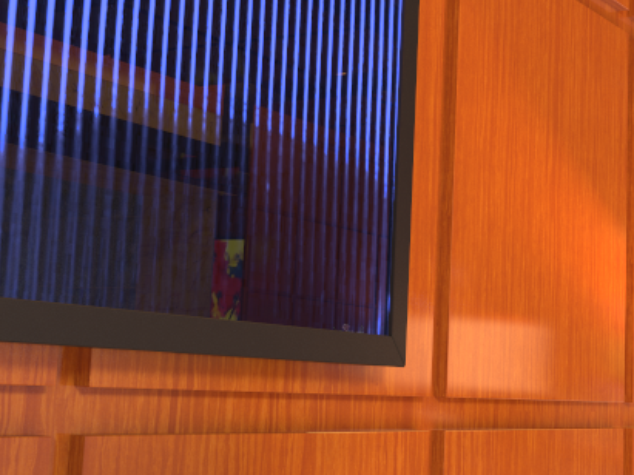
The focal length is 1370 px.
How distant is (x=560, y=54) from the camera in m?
2.51

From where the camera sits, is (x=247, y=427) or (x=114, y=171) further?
(x=247, y=427)

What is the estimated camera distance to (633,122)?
9.30ft

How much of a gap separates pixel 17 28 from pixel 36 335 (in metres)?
0.29

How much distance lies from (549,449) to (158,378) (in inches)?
42.7

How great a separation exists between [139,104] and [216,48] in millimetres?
154

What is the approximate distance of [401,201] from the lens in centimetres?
189

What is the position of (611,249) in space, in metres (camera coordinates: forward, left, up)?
(2.70, -0.58, -0.02)

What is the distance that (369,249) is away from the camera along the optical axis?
5.99 ft

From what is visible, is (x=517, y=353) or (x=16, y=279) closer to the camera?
(x=16, y=279)

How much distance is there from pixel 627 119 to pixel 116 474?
1.63 m

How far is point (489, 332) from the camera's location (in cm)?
224

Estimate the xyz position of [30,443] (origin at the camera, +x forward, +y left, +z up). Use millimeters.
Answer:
(1374, 285, -204)

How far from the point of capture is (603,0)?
2.75 m

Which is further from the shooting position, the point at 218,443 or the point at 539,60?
the point at 539,60

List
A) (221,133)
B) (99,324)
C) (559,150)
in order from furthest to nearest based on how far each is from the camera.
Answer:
(559,150) → (221,133) → (99,324)

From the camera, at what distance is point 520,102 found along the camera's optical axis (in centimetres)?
236

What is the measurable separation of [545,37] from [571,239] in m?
0.38

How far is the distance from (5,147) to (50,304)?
16cm

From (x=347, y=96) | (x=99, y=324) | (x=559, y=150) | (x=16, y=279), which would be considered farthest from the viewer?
(x=559, y=150)

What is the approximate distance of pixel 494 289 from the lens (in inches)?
88.8

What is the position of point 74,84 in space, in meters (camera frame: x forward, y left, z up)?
(1.35, 0.24, 0.15)

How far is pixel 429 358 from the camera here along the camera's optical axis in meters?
2.07
